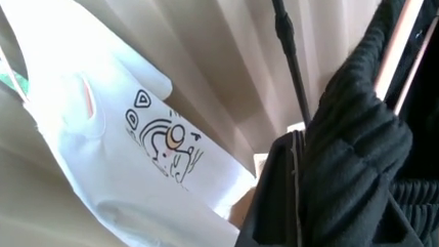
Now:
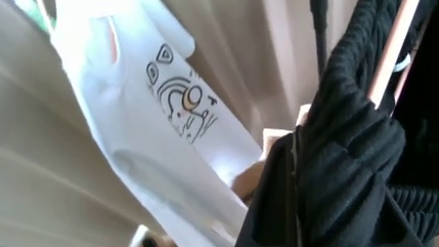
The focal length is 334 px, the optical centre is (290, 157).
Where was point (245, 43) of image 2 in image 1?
[221, 75]
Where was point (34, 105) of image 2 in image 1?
[21, 165]
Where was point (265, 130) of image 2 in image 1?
[255, 156]
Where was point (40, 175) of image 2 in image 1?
[35, 234]
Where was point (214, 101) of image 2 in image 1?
[198, 137]
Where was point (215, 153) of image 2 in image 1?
[206, 187]
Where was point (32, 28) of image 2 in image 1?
[7, 94]
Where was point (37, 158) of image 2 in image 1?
[30, 217]
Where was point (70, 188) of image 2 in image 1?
[67, 242]
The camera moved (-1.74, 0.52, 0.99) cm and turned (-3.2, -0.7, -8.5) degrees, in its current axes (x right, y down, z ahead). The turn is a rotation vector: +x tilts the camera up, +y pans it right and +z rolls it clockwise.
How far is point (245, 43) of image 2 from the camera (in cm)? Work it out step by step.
Same point in image 1: (221, 75)
Lens distortion: small
With the camera's turn undone = (221, 75) rotated by (3.2, 0.7, 8.5) degrees = (239, 46)
Parallax in x = 239 - 245 = -6 px, too small to triangulate
Estimated depth: about 90.9 cm
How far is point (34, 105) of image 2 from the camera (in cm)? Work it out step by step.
Same point in image 1: (21, 165)
Lens distortion: small
With the camera's turn undone = (21, 165) rotated by (3.2, 0.7, 8.5) degrees = (30, 107)
Parallax in x = 30 - 34 = -4 px, too small to triangulate
Estimated depth: about 71.6 cm
